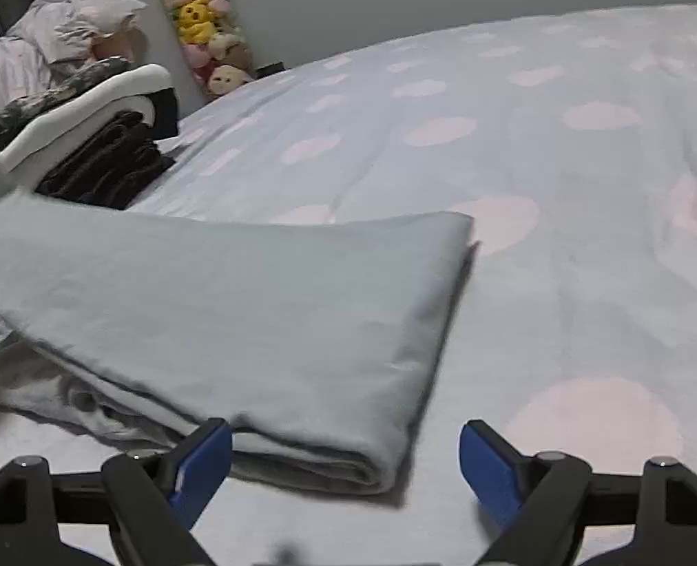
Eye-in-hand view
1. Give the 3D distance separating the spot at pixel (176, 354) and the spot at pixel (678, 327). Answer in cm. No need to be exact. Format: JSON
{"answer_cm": 21}
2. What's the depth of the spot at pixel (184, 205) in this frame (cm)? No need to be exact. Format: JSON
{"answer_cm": 51}
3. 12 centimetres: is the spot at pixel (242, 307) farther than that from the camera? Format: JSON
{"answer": true}
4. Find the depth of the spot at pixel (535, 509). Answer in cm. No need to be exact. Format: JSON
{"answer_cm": 7}
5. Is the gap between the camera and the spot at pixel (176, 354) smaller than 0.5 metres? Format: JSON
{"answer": true}
